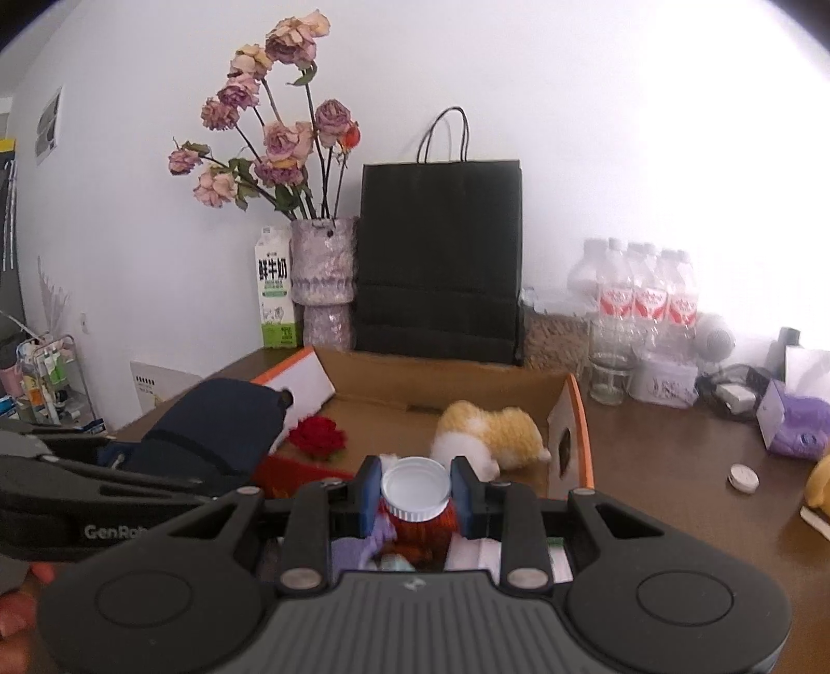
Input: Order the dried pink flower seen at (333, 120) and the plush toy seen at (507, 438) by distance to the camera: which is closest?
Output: The plush toy.
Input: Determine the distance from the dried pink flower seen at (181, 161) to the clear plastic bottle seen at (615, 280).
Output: 78.3 cm.
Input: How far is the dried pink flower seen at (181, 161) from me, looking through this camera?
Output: 52.5 cm.
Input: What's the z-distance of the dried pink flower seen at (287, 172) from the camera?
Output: 49.1 cm.
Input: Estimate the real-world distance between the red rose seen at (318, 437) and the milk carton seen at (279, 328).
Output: 39.9 cm.
